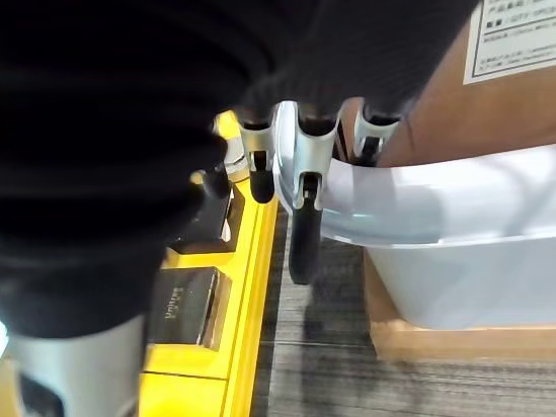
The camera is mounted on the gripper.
In terms of distance to the camera, between the spot at pixel x=306, y=295 and the spot at pixel x=16, y=170 the larger belongs to the spot at pixel x=306, y=295.
Of the spot at pixel x=348, y=177 and the spot at pixel x=304, y=209, nearest the camera position is the spot at pixel x=304, y=209.
Along the camera's viewing axis, the spot at pixel x=134, y=359 is 68 millimeters out.
Seen from the camera, the spot at pixel x=193, y=172 lies at a depth of 62 millimeters.
